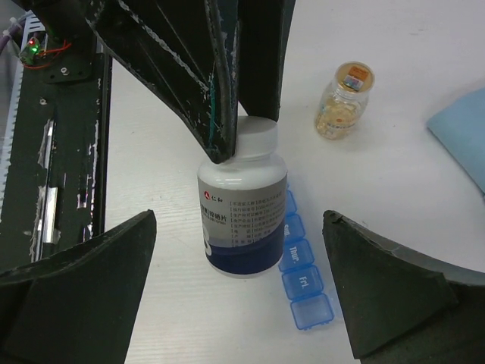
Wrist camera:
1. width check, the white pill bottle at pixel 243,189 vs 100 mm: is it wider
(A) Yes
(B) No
(B) No
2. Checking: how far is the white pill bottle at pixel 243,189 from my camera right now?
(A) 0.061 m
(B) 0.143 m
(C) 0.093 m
(B) 0.143 m
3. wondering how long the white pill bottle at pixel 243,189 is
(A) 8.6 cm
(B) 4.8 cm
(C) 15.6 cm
(A) 8.6 cm
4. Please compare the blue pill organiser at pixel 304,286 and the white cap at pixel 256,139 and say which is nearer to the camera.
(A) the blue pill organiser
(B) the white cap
(B) the white cap
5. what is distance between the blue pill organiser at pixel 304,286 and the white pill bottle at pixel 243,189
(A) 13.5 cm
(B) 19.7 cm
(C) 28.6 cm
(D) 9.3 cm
(B) 19.7 cm
